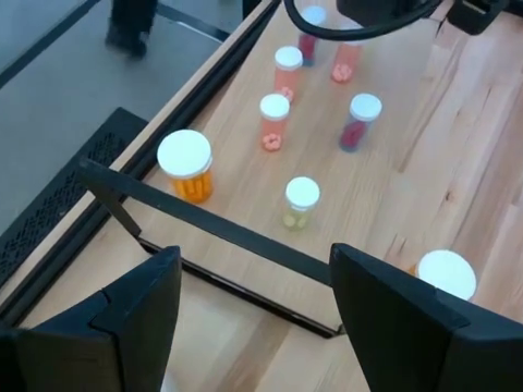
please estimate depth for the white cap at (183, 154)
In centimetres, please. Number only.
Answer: 29.7
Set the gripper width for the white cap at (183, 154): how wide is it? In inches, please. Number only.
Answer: 1.8
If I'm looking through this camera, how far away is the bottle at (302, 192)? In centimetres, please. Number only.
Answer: 28.1
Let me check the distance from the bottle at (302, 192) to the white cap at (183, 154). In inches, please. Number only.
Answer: 4.0
